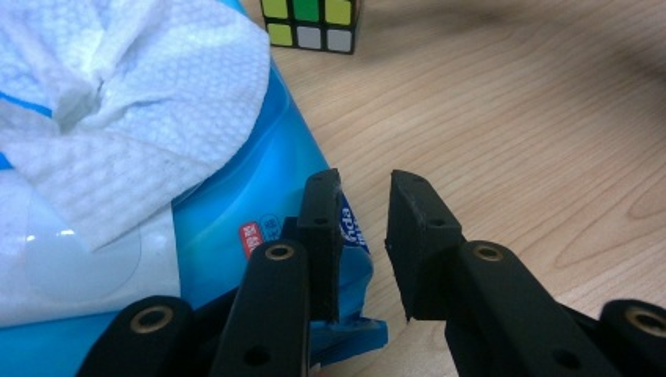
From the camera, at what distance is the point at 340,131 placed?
0.186 m

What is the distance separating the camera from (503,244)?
15.4 centimetres

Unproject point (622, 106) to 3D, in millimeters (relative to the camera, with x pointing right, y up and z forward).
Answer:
(167, 48, 195)

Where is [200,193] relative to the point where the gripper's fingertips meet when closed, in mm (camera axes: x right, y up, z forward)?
(-56, 6, 5)

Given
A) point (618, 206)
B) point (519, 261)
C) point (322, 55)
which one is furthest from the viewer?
point (322, 55)

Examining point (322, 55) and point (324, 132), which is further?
point (322, 55)

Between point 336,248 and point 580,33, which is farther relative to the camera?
point 580,33

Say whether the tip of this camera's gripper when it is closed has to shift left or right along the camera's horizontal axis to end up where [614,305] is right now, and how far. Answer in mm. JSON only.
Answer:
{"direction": "right", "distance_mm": 40}

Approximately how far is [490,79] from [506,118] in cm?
3.1

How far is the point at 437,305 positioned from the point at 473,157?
11.7 centimetres

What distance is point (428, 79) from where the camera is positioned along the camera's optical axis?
20.6cm

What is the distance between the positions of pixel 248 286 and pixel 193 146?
3.04 inches

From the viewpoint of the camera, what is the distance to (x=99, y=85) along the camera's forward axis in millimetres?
161

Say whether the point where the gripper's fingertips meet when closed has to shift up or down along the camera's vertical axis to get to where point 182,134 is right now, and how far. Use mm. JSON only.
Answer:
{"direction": "up", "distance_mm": 28}

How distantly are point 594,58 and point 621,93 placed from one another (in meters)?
0.030

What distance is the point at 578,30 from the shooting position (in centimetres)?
22.9

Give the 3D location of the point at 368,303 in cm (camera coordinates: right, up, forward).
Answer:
(1.5, -4.8, 14.1)

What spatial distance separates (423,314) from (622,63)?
0.234m

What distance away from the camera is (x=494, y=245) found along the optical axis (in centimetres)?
7.3

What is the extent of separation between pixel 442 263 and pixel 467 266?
1.0 cm

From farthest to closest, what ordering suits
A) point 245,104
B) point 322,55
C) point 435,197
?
point 322,55 → point 245,104 → point 435,197

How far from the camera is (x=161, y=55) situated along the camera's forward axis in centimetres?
15.9

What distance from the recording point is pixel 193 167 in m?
0.116

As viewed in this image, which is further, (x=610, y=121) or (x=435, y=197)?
(x=610, y=121)

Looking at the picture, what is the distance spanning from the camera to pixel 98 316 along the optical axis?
0.101m

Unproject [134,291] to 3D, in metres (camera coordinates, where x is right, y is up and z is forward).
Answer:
(-0.059, -0.031, 0.101)

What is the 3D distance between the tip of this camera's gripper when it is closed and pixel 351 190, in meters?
0.055
